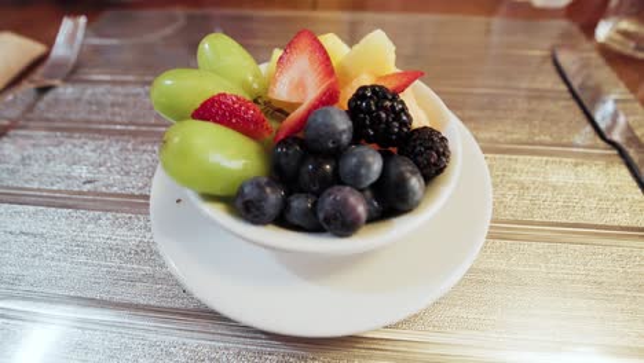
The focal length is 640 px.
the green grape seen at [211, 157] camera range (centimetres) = 23.7
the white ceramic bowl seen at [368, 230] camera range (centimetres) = 23.2
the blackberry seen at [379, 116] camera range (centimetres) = 24.3
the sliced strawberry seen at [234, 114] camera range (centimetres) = 25.4
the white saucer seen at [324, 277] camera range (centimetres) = 24.8
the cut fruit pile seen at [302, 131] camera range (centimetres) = 25.8
